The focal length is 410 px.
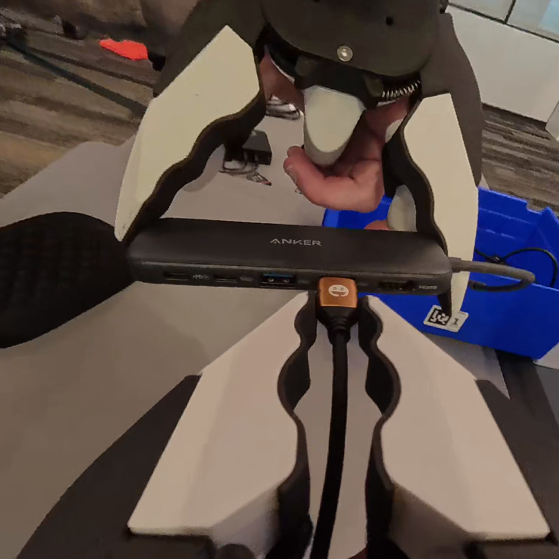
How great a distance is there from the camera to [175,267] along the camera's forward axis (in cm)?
15.2

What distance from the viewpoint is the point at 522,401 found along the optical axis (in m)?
0.379

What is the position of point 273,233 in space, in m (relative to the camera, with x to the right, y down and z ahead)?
(-0.001, -0.017, 0.168)

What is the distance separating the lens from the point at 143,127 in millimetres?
177

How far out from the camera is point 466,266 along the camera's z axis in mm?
163

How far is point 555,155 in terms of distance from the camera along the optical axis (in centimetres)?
388.3

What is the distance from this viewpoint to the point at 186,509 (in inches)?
2.52

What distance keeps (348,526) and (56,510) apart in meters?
0.255

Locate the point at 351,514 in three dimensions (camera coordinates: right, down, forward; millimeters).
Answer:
(53, 171, 271)

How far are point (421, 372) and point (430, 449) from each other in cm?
2.4

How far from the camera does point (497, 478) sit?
0.062m

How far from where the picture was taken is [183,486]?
68 millimetres

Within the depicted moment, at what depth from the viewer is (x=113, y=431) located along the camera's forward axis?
30.6 centimetres

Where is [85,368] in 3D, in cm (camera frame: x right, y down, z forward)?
(-15.2, 7.5, 34.8)

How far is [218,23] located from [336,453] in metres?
0.167
